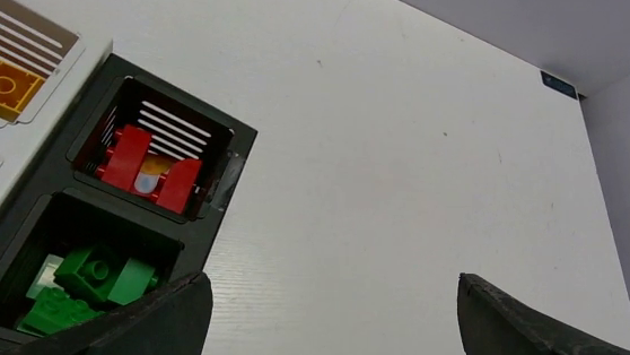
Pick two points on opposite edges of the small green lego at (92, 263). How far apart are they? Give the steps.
Actual span ≈ 3.7 cm
Edge pixels: (75, 295), (102, 245)
Span in pixels = √((102 - 75)² + (295 - 245)²) = 57 px
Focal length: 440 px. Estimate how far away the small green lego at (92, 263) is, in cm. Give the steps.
Depth = focal length · actual span / span in pixels = 440 · 3.7 / 57 = 28.6 cm
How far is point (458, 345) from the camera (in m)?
0.534
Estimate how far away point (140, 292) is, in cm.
29.7
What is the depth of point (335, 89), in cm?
55.3
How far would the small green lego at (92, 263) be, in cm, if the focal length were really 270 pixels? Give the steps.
Depth = focal length · actual span / span in pixels = 270 · 3.7 / 57 = 17.5 cm
